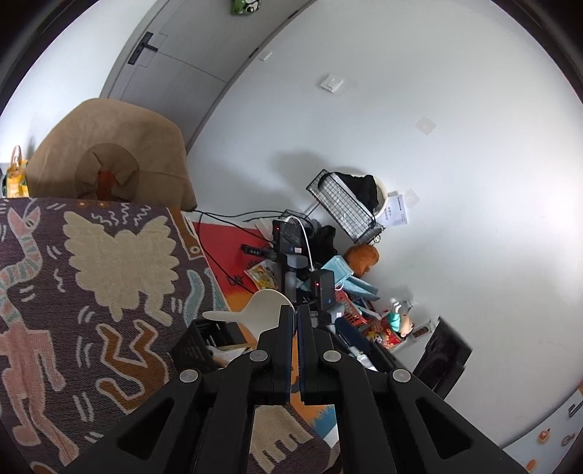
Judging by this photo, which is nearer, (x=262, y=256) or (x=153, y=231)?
(x=153, y=231)

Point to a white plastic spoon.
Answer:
(254,310)

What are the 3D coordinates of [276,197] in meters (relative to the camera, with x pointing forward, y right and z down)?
(1.009, -0.078, -0.259)

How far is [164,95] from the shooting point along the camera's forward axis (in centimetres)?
104.4

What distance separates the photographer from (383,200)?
701 millimetres

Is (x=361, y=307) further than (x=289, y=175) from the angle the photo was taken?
No

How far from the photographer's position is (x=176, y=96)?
110.5cm

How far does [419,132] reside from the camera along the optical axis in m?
0.63

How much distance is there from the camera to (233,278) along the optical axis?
0.52 metres

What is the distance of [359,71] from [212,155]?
1.04 metres

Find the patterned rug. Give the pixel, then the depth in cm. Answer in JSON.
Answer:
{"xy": [109, 276], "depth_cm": 29.0}

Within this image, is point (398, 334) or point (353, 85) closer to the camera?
point (398, 334)

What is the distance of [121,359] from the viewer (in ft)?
0.74

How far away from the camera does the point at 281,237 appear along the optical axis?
550mm

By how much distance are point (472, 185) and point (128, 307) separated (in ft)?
3.12

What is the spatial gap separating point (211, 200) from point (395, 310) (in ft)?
3.91

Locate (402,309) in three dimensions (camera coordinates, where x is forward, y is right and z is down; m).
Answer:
(0.621, 0.335, 0.170)

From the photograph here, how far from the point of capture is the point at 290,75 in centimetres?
95.8

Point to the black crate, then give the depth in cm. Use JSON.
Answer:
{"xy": [198, 341], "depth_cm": 23.4}

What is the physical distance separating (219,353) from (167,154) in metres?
0.54
